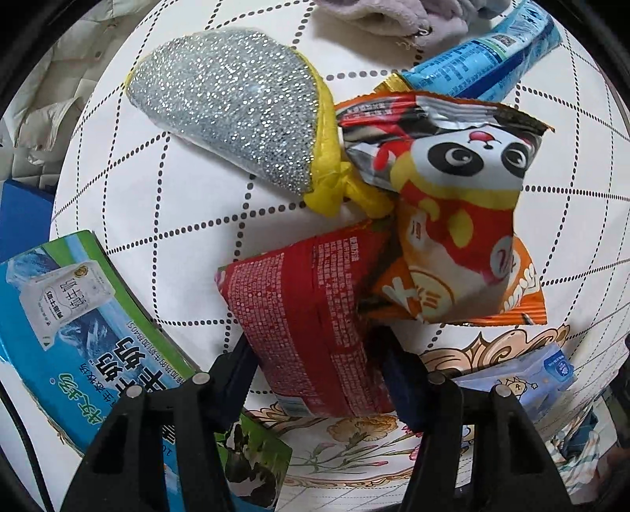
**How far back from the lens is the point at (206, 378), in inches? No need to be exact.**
~3 in

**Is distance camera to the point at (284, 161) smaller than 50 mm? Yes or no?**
no

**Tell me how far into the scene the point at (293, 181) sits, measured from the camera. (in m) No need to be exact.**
~0.07 m

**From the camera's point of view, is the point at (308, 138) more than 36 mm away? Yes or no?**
yes

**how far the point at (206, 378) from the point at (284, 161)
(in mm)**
~78 mm

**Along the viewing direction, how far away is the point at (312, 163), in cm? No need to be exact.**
~7 cm

